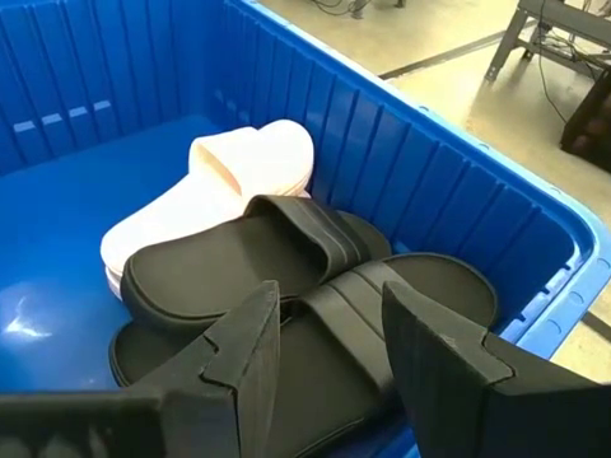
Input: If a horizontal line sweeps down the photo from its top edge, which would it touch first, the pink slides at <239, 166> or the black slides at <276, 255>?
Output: the pink slides
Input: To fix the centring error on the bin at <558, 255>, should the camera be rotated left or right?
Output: right
